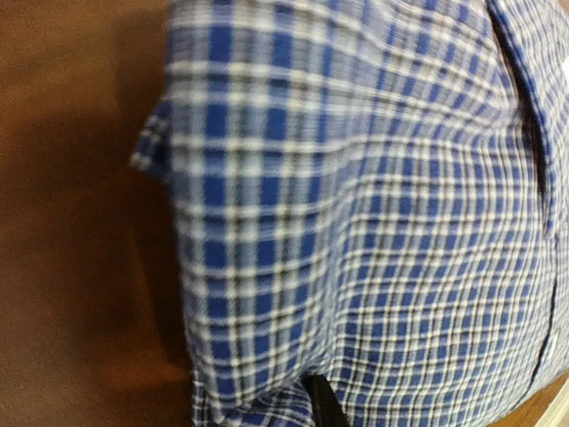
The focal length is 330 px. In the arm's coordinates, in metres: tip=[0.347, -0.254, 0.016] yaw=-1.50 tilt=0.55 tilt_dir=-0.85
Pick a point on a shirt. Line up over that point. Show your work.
Shirt: pixel (366, 201)
Where the gripper would land: (288, 377)
Offset right in the image ≈ 0.020 m
Offset up in the image ≈ 0.058 m
Image right, in the arm's axes = (cos(yaw), sin(yaw)) = (cos(-1.50), sin(-1.50)) = (0.071, -0.997)
Image up, in the arm's axes = (-sin(yaw), cos(yaw)) = (0.997, 0.071)
Move = offset right × image right + offset up × image up = 0.020 × (0.071, -0.997) + 0.058 × (0.997, 0.071) = (0.059, -0.016) m
Goal = tip + move = (0.347, -0.254) + (0.059, -0.016) = (0.406, -0.270) m
Length of the move = √(0.059² + (-0.016)²) = 0.061 m
Lined up already (within 0.02 m)? 0.061 ≥ 0.02, so no
